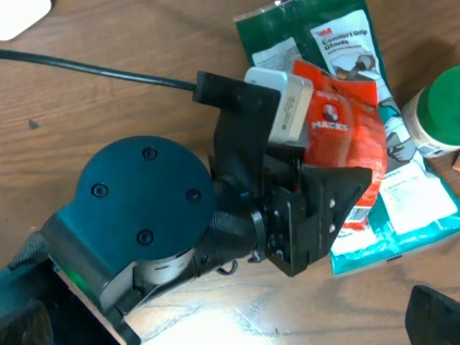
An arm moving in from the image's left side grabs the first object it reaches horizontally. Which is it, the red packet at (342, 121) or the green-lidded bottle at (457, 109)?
The red packet.
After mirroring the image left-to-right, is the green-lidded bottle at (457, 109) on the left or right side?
Left.
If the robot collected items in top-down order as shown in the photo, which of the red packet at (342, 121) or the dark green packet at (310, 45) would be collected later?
The red packet.
